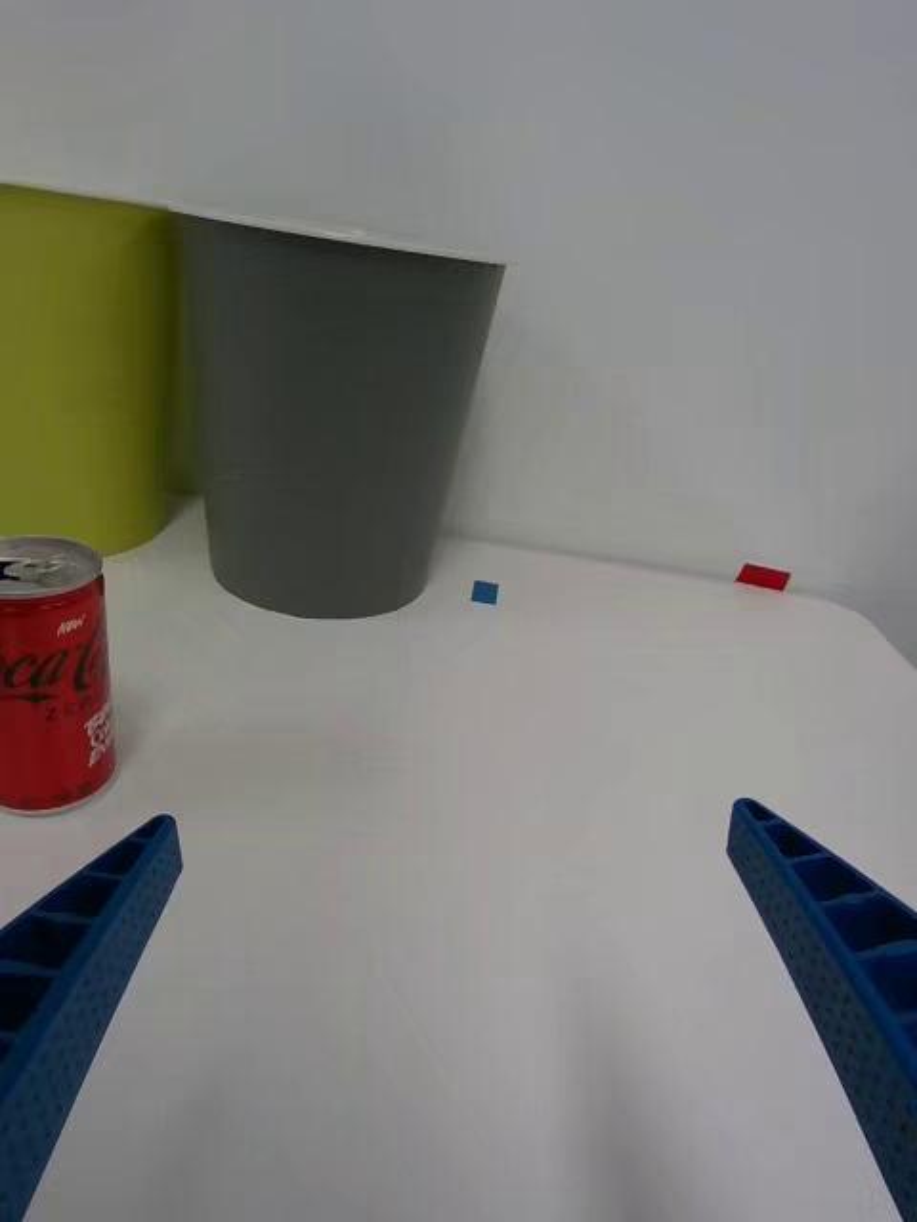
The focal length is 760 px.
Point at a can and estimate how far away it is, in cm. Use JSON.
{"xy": [54, 678], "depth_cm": 27.8}
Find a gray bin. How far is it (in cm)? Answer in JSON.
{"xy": [323, 440], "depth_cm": 43.1}
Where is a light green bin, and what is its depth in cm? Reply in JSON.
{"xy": [79, 363], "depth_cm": 44.9}
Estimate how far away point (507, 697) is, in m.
0.44
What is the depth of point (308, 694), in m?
0.41
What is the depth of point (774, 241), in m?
0.54
